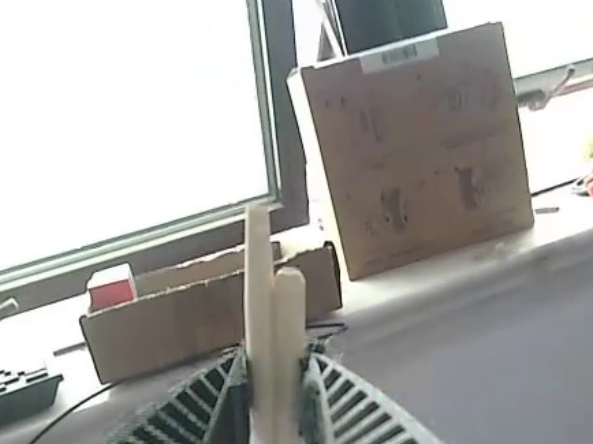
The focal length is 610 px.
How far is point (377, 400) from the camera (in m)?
0.113
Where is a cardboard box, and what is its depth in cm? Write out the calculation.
Position in the image: (409, 123)
Edge pixels: (392, 46), (445, 250)
Size in the image = √((445 − 392)² + (250 − 46)²) = 211 px
Physical size ≈ 18.4 cm
Distance from the camera = focal length × physical size ÷ size in the image = 610 × 18.4 ÷ 211 = 53.2 cm
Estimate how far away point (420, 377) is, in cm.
51.6
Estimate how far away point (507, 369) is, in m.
0.543
